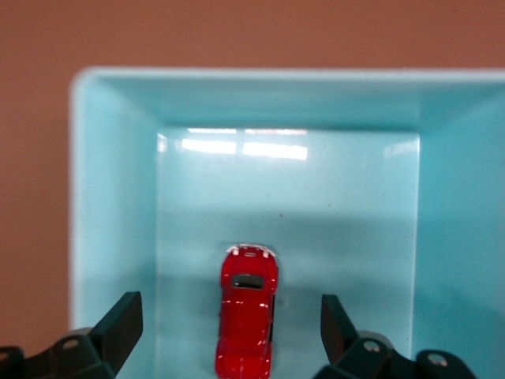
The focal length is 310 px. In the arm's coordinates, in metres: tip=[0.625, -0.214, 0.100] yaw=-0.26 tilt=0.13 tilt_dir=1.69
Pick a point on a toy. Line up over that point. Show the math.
Toy: at (249, 272)
Spot straight below the gripper: (243, 269)
Gap right in the picture ≈ 0.004 m
Gap up in the picture ≈ -0.003 m
Picture right, in the arm's axes = (cos(yaw), sin(yaw)) = (cos(-0.26), sin(-0.26)) = (0.966, -0.257)
Picture up, in the arm's axes = (-sin(yaw), cos(yaw)) = (0.257, 0.966)
Move = gap right × picture right + gap up × picture up = 0.004 × (0.966, -0.257) + (-0.003) × (0.257, 0.966) = (0.003, -0.004) m
Target = tip + move = (0.625, -0.214) + (0.003, -0.004) = (0.628, -0.218) m
Length of the move = √(0.003² + (-0.004)²) = 0.005 m
Lined up to begin with (within 0.02 m)? 0.005 < 0.02, so yes
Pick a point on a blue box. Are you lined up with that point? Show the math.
Blue box: at (365, 174)
Spot straight below the gripper: (243, 269)
Gap right in the picture ≈ 0.101 m
Gap up in the picture ≈ 0.072 m
Picture right, in the arm's axes = (cos(yaw), sin(yaw)) = (cos(-0.26), sin(-0.26)) = (0.966, -0.257)
Picture up, in the arm's axes = (-sin(yaw), cos(yaw)) = (0.257, 0.966)
Move = gap right × picture right + gap up × picture up = 0.101 × (0.966, -0.257) + 0.072 × (0.257, 0.966) = (0.116, 0.044) m
Target = tip + move = (0.625, -0.214) + (0.116, 0.044) = (0.741, -0.170) m
Length of the move = √(0.116² + 0.044²) = 0.124 m
Lined up (within 0.02 m)? 0.124 ≥ 0.02, so no
